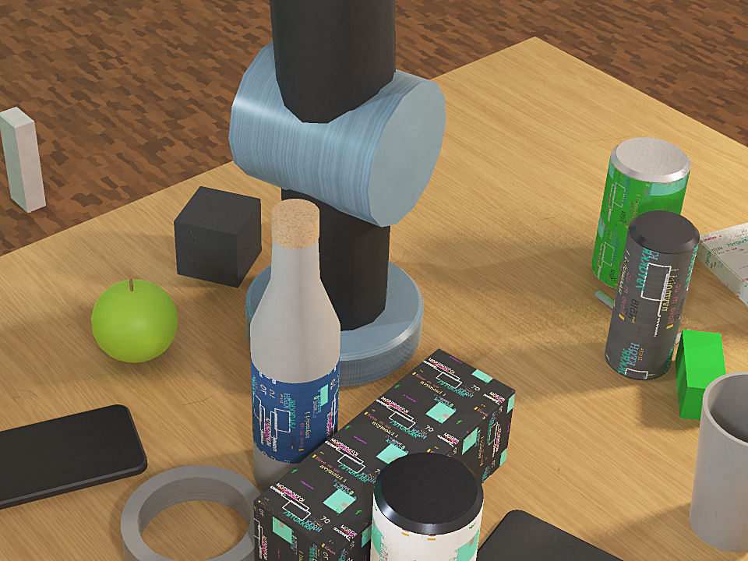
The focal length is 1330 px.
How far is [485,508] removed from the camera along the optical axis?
0.946 metres

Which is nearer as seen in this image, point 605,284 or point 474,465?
point 474,465

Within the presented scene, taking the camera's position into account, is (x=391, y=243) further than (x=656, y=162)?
Yes

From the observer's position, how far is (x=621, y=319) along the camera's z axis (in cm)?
103.2

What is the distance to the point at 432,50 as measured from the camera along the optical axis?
3.373 meters

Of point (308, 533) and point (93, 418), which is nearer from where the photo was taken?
point (308, 533)

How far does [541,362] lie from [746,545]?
228 millimetres

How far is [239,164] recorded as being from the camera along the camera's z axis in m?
0.975

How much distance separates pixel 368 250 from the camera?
1.000 meters

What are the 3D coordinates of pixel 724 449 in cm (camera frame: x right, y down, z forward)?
(22.8, 11.0, 86.3)

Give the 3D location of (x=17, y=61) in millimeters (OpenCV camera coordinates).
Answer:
(-872, -534, 3246)

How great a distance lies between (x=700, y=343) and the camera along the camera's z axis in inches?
41.24

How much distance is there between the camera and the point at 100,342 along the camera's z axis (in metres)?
1.029

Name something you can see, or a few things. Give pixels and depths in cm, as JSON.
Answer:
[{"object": "can", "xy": [650, 294], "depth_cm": 100.1}]

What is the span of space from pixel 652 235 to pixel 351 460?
11.44 inches

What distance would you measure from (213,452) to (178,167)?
198.9cm

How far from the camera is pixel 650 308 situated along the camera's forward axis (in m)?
1.009

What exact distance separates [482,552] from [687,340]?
10.49 inches
